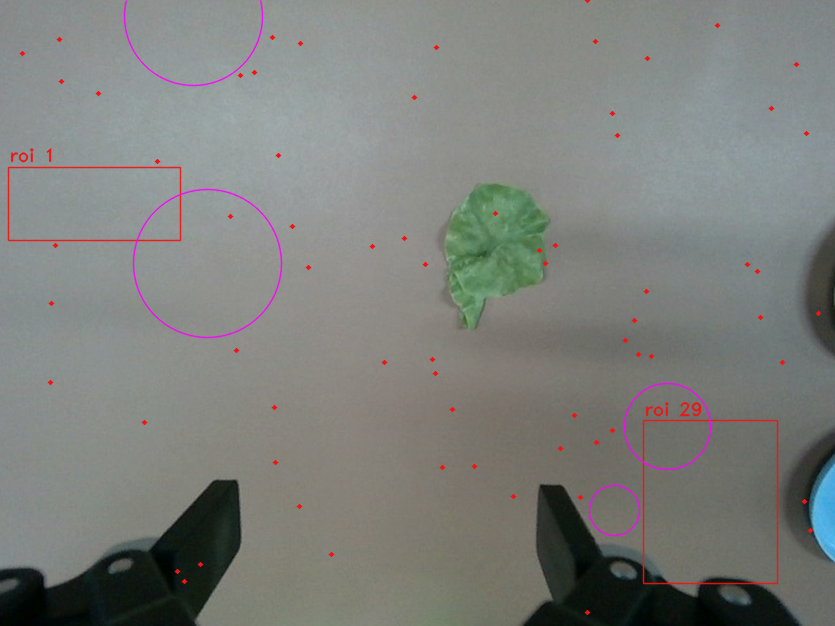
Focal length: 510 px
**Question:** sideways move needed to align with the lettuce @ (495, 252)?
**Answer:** The TCP must translate sideways to align with the lettuce @ (495, 252), by 3.3in to the right.

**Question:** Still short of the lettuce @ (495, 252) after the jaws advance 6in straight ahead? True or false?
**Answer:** True.

